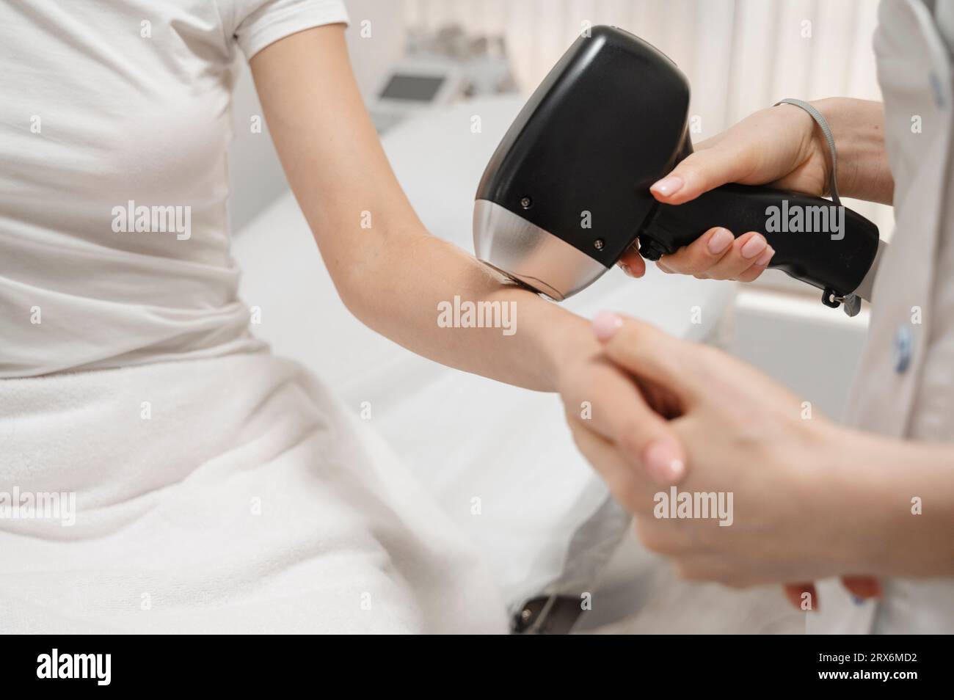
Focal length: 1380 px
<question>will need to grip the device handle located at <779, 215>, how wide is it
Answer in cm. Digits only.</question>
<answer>4</answer>
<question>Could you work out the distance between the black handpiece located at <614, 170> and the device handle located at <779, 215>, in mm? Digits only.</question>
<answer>119</answer>
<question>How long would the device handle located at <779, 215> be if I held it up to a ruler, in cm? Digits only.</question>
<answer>13</answer>
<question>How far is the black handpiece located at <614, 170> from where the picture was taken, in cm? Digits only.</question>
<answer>74</answer>
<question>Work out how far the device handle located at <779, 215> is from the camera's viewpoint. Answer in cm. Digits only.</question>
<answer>80</answer>
